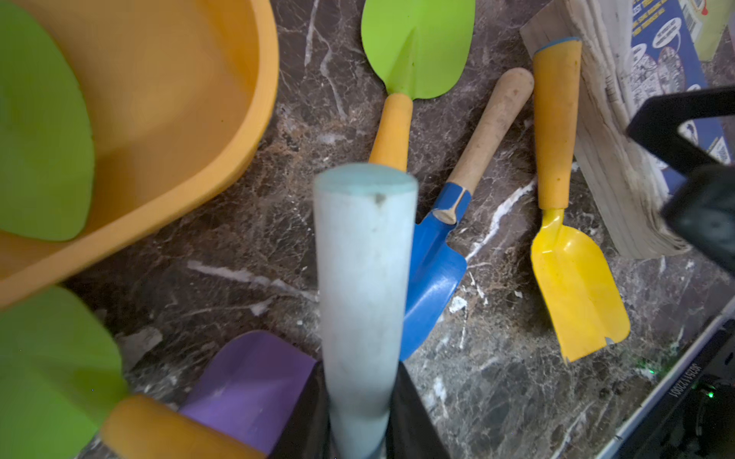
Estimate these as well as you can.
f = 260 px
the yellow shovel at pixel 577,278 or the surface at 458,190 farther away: The yellow shovel at pixel 577,278
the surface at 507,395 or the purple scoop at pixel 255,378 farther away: The surface at 507,395
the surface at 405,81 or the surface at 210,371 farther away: The surface at 405,81
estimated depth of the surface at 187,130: 129 millimeters
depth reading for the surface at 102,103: 119 millimeters
